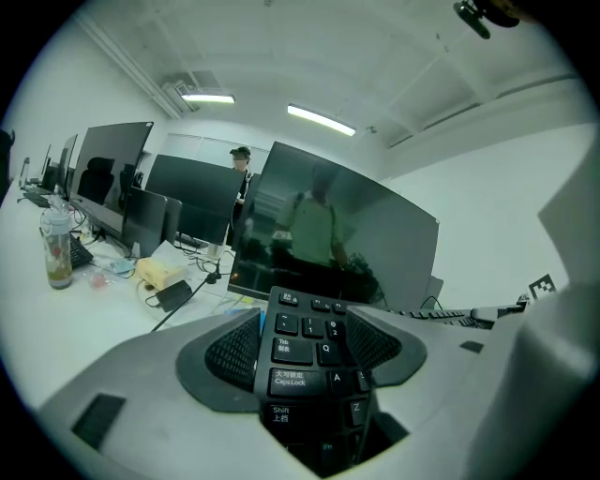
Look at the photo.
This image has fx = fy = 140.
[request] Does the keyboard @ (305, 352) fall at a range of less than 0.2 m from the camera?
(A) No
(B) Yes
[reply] (B)
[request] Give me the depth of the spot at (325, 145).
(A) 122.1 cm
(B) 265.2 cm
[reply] (B)
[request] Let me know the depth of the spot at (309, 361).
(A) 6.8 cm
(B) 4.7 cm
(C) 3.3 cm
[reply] (A)
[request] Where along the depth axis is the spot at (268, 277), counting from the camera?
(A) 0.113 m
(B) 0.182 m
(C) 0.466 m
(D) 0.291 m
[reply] (D)
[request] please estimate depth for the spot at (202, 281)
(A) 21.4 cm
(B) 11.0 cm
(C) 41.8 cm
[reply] (C)
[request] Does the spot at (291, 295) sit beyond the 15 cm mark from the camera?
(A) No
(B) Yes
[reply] (A)
